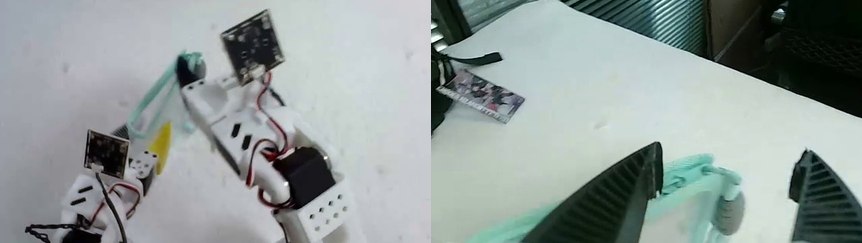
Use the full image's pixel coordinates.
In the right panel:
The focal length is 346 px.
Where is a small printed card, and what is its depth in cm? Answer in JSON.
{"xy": [483, 98], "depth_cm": 48.3}
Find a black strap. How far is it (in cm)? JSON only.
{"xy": [471, 59], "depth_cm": 55.8}
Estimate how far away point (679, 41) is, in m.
1.28
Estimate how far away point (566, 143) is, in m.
0.45
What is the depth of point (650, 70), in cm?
54.5
